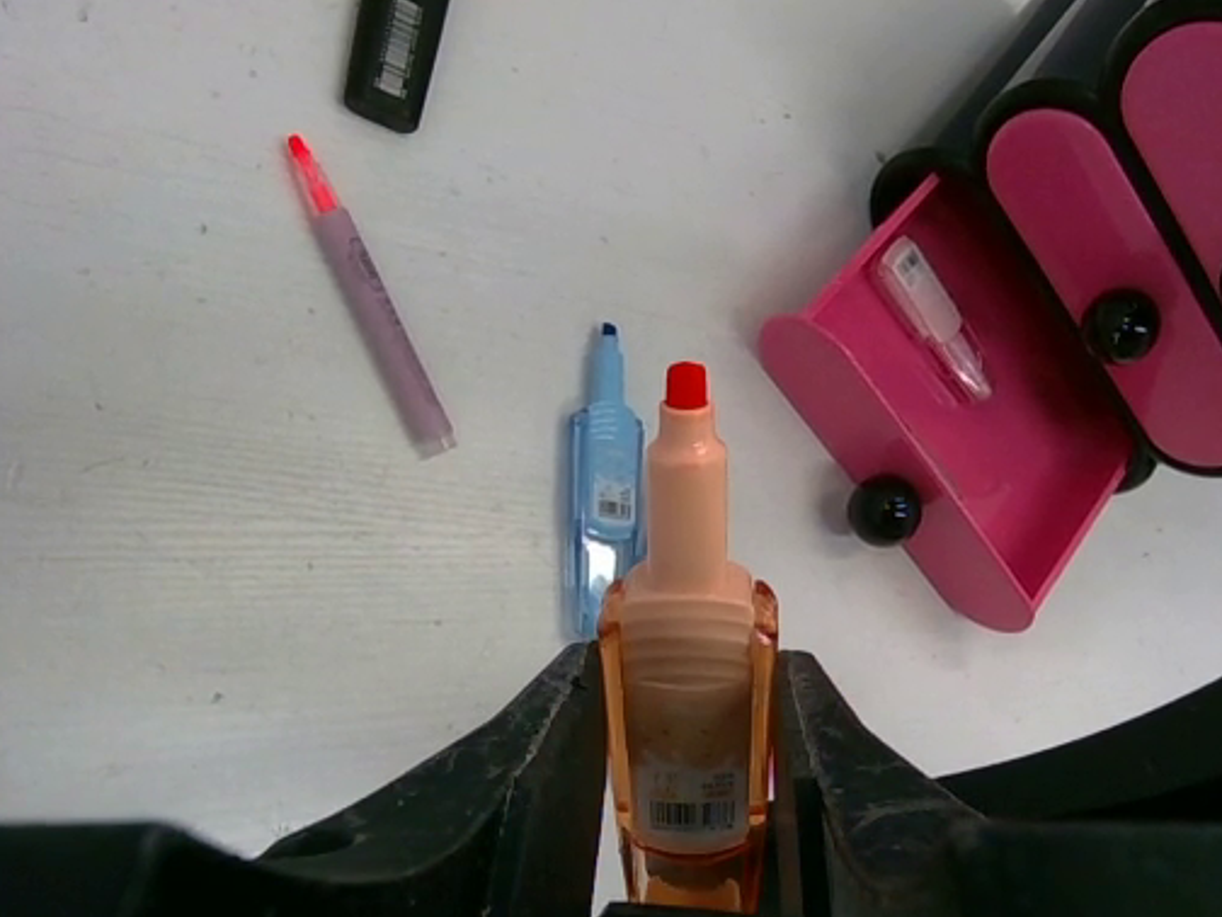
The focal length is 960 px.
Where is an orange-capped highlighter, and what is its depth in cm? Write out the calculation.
Location: (687, 627)
Edge pixels: (599, 630), (776, 640)
Apparent span = √((776 - 599)² + (640 - 630)²) = 177 px
Actual span ≈ 2.5 cm
Distance from the camera = focal length · actual span / apparent span = 960 · 2.5 / 177 = 13.6 cm
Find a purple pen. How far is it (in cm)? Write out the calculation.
Location: (338, 234)
Edge pixels: (290, 136), (441, 451)
Apparent span = √((441 - 290)² + (451 - 136)²) = 349 px
Actual span ≈ 10.5 cm
Distance from the camera = focal length · actual span / apparent span = 960 · 10.5 / 349 = 28.9 cm
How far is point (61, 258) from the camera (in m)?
0.259
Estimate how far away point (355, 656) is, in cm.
29.5
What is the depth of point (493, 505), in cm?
32.4
